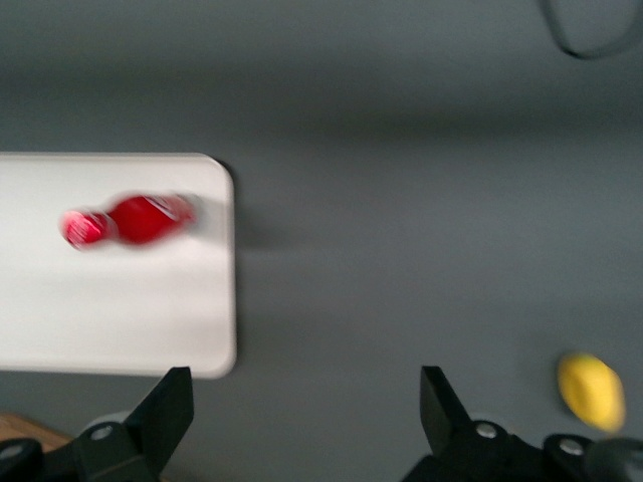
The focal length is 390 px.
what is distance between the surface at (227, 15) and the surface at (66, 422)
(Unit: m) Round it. 0.55 m
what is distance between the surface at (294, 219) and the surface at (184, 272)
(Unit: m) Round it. 0.15 m
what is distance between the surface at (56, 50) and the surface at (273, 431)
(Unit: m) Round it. 0.53 m
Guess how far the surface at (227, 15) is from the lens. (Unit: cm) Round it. 44 cm
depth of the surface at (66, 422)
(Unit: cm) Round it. 50 cm
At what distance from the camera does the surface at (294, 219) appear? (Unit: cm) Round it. 47 cm
